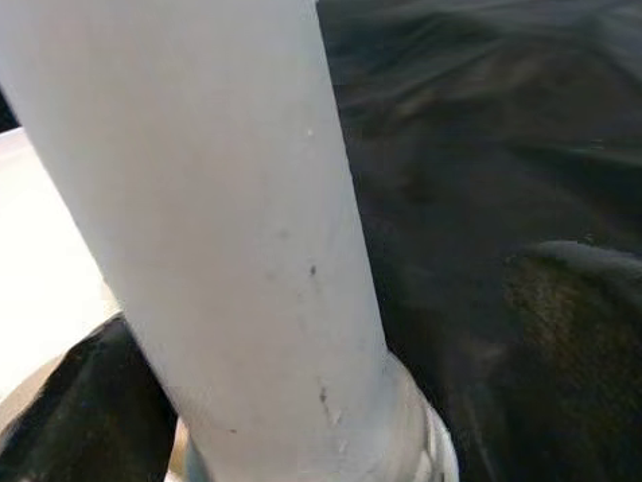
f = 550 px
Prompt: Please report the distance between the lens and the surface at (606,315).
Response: 7.5 cm.

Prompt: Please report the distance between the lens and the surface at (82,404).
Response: 6.5 cm.

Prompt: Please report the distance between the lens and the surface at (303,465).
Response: 7.6 cm.

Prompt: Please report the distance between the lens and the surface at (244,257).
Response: 6.0 cm.

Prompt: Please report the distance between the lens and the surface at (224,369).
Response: 6.7 cm.

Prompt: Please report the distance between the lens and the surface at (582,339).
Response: 8.0 cm.

